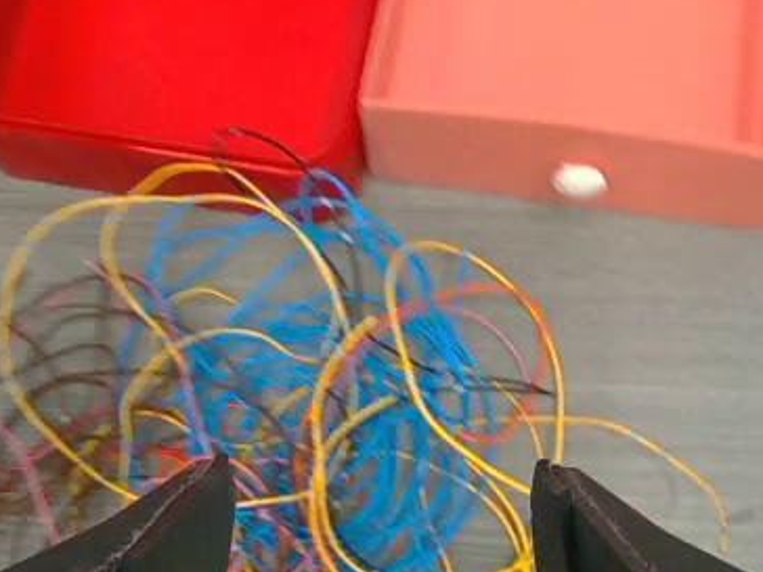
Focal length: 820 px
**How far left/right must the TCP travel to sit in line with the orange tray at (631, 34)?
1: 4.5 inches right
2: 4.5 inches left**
1: 4.5 inches right

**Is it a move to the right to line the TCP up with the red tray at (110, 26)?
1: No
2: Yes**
1: No

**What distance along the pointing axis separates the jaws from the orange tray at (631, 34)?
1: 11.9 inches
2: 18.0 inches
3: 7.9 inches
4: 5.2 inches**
1: 11.9 inches

